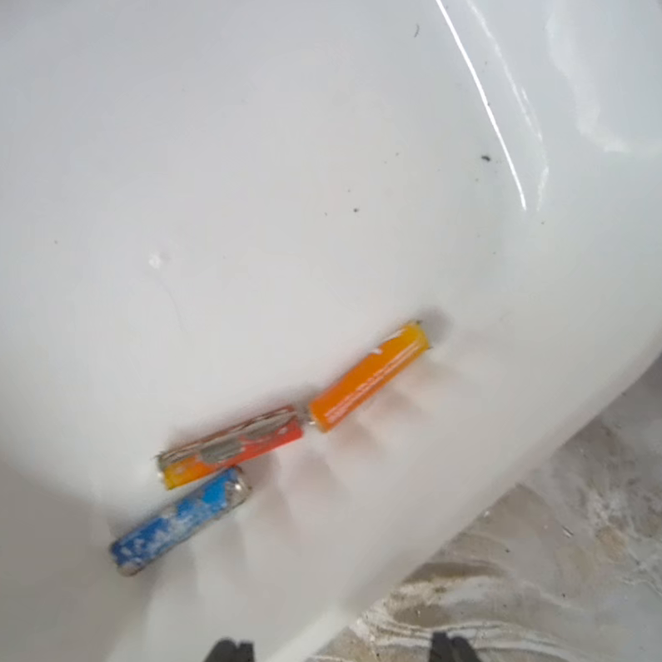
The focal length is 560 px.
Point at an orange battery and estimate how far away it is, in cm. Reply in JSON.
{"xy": [401, 349], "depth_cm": 18.1}
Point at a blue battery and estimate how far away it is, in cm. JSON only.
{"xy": [141, 547], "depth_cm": 17.8}
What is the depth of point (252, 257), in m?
0.179
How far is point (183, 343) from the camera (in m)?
0.179
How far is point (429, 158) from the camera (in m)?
0.185
